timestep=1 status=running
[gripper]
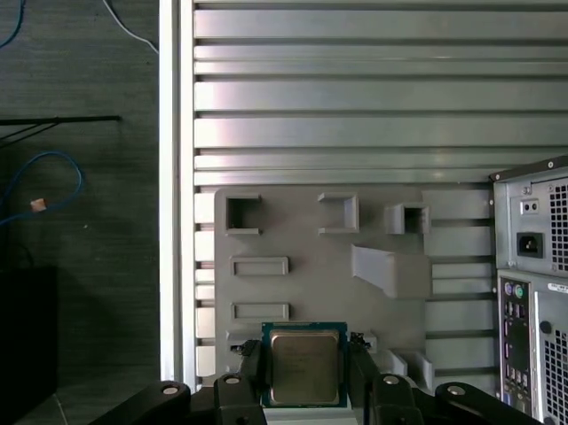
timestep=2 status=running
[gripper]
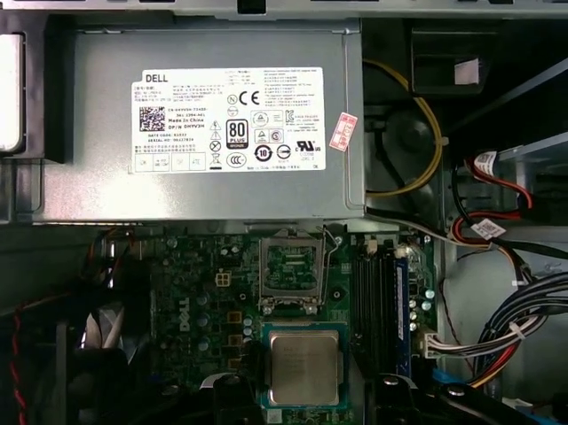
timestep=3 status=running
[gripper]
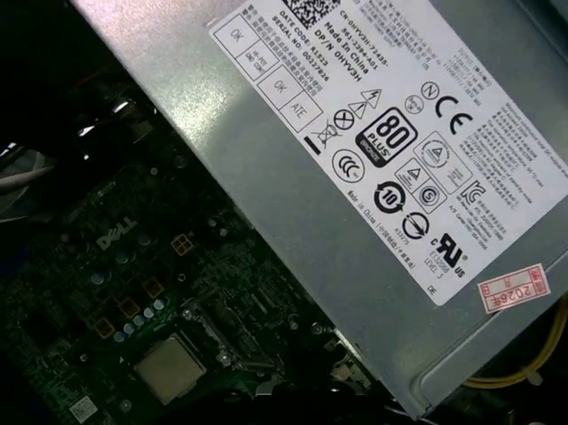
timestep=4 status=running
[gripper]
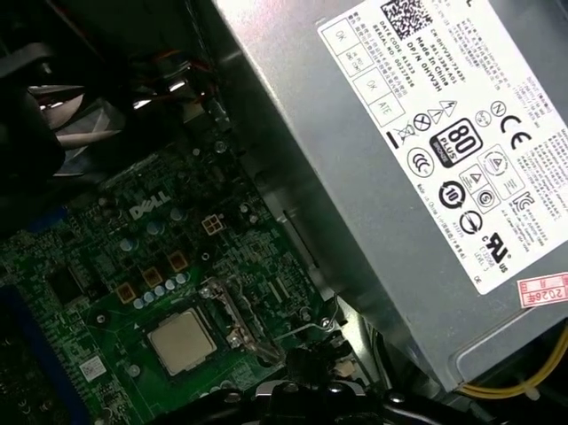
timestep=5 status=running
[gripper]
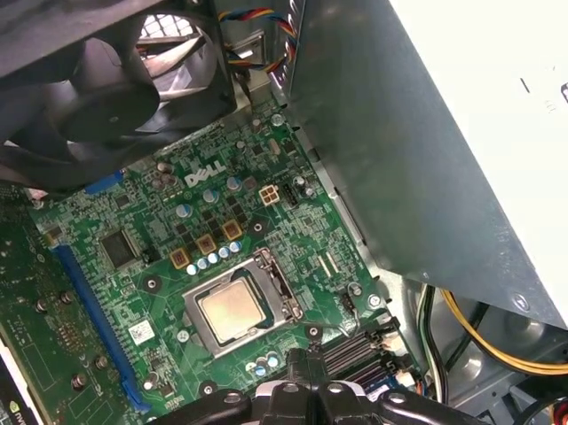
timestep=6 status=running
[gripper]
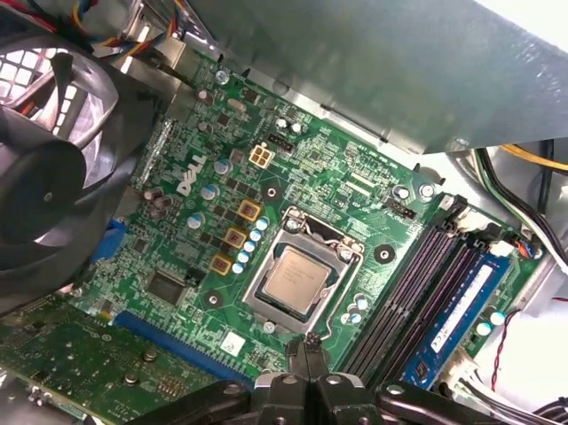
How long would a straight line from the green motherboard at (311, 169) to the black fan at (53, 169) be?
12.9 cm

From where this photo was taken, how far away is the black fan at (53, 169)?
10.8 cm

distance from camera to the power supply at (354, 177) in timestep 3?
7.5 cm

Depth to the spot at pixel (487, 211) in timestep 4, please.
8.7 cm

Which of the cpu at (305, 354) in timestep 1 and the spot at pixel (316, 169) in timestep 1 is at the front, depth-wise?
The cpu at (305, 354) in timestep 1

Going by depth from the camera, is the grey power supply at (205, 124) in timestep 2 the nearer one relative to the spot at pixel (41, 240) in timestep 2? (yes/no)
Yes

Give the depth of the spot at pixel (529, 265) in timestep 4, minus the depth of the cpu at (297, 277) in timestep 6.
-11.9 cm

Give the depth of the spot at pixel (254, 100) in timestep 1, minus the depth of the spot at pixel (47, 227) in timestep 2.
20.1 cm

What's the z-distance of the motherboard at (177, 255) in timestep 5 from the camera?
21.5 cm

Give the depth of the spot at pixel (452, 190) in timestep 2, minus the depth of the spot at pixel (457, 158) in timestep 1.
-15.1 cm

